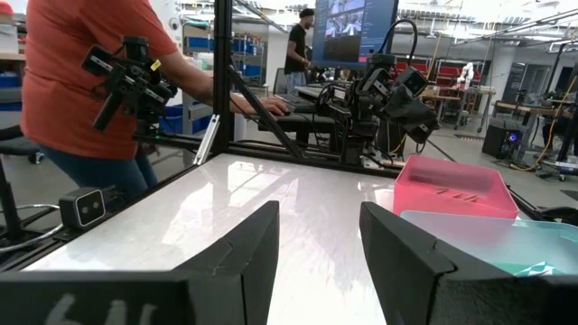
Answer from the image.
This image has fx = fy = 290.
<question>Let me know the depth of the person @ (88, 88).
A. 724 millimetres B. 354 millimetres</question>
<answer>A. 724 millimetres</answer>
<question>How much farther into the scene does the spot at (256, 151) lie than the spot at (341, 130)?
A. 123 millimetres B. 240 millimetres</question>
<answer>A. 123 millimetres</answer>
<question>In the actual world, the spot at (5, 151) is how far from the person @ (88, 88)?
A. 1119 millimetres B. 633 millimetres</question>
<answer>A. 1119 millimetres</answer>
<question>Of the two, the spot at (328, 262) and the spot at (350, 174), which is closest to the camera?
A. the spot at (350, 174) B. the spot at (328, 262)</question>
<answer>B. the spot at (328, 262)</answer>
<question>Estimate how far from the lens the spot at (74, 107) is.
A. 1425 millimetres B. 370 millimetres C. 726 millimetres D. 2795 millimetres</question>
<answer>C. 726 millimetres</answer>
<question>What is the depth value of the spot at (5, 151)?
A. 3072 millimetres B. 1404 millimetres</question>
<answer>B. 1404 millimetres</answer>
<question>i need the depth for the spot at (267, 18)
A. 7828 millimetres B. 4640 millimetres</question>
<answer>B. 4640 millimetres</answer>
